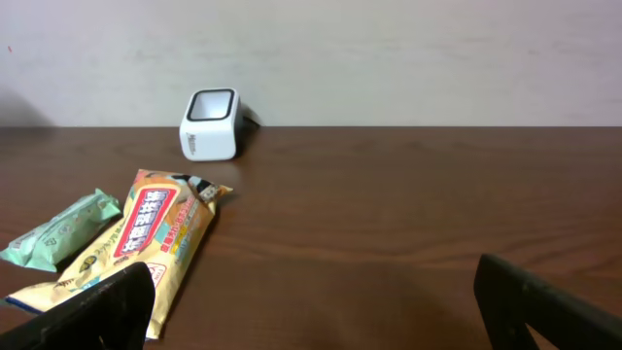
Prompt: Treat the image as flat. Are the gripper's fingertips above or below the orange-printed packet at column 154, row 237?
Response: below

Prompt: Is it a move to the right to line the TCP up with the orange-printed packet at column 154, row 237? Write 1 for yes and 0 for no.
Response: 0

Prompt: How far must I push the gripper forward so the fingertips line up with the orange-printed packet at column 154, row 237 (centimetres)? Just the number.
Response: 17.6

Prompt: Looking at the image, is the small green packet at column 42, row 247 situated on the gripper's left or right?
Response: left

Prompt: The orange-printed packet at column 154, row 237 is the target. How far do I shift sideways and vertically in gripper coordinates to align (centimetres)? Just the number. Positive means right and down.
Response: -14.9, 11.0

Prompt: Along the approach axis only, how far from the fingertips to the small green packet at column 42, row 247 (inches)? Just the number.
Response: 7.1

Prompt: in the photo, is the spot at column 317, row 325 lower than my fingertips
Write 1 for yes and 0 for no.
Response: 1

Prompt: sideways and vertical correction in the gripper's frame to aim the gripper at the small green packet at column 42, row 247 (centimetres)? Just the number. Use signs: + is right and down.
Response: -26.9, 12.7

